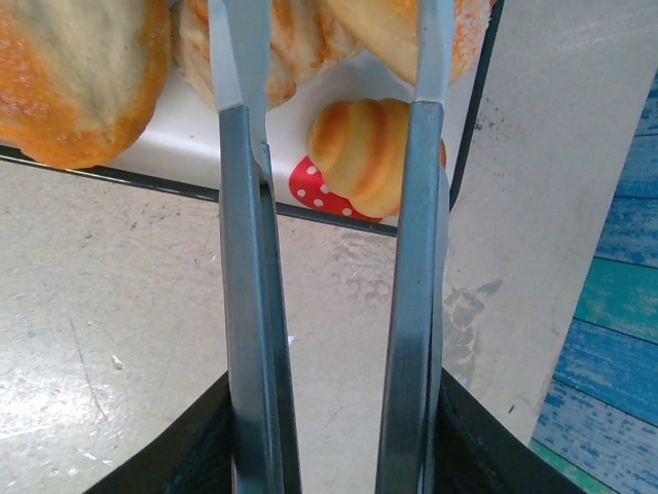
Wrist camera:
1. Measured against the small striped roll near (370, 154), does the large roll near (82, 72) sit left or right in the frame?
Left.
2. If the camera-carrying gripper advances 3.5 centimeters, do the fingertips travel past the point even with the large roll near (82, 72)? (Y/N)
N.
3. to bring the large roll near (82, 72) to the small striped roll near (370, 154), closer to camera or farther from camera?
Farther.
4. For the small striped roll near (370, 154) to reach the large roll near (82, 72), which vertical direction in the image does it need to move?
Up.
